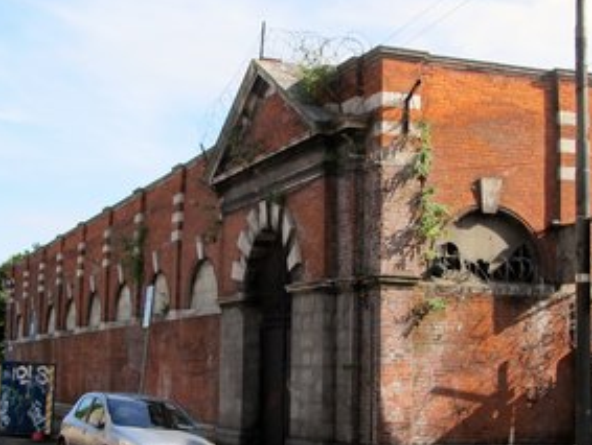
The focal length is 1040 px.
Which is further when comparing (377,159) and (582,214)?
(377,159)

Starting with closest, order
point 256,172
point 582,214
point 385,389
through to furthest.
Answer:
point 582,214, point 385,389, point 256,172

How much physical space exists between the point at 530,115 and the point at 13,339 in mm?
40004

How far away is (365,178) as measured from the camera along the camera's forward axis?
1906 centimetres

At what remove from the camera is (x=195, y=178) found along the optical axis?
28077 mm

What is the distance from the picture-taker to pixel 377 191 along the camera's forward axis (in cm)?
1853

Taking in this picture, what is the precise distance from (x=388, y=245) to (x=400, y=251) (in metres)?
0.25

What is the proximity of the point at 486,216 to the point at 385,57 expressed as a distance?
3485 millimetres

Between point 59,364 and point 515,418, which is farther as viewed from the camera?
point 59,364

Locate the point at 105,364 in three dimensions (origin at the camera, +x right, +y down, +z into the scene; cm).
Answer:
(-660, 492, 3561)

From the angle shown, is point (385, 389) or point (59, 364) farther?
point (59, 364)

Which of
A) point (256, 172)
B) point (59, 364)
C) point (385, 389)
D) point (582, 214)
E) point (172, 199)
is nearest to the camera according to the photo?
point (582, 214)

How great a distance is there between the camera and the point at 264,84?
22.6 meters

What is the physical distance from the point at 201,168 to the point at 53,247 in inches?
794

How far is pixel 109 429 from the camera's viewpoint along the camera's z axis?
17.5 metres

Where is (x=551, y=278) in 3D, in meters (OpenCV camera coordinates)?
(4.83, 1.08, 19.91)

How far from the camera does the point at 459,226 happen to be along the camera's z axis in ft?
63.5

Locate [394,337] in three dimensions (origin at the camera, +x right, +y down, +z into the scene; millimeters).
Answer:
(1721, 2017, 18205)

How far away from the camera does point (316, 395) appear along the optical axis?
62.5 ft

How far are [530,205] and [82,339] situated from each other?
23.5 metres

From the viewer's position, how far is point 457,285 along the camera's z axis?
18.9 meters

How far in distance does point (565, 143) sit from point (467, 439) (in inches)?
237

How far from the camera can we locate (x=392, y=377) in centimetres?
1810
